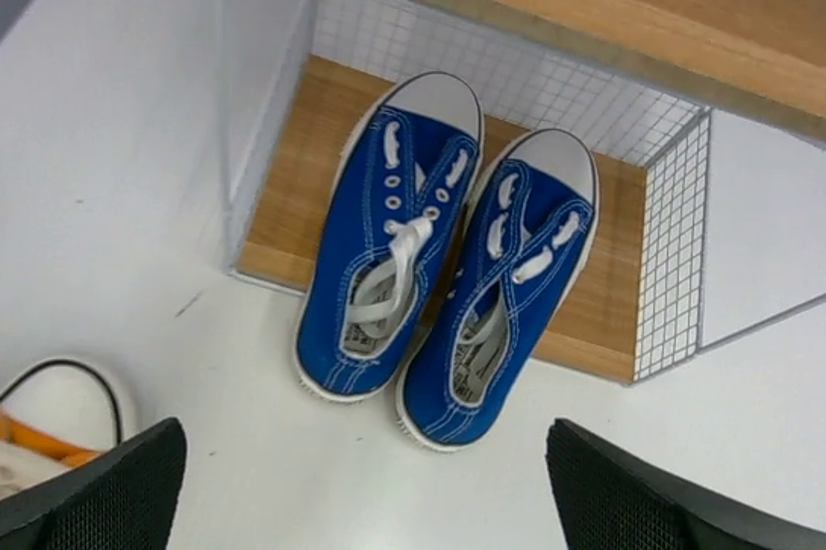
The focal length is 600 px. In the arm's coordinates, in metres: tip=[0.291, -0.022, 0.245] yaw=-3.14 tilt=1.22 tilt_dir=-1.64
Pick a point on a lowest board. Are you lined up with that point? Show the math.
Lowest board: at (284, 199)
Going straight down, the gripper lands at: (293, 516)
Error right in the image ≈ -0.019 m
Error up in the image ≈ 0.208 m
Image right, in the arm's axes = (cos(yaw), sin(yaw)) = (cos(-3.14), sin(-3.14)) = (-1.000, -0.002)
Image up, in the arm's axes = (-sin(yaw), cos(yaw)) = (0.002, -1.000)
Move = error right · image right + error up · image up = -0.019 · (-1.000, -0.002) + 0.208 · (0.002, -1.000) = (0.019, -0.208) m
New position = tip + move = (0.291, -0.022) + (0.019, -0.208) = (0.310, -0.230) m
Distance to move = √(0.019² + (-0.208)²) = 0.209 m
Lined up (within 0.02 m)? 0.209 ≥ 0.02, so no
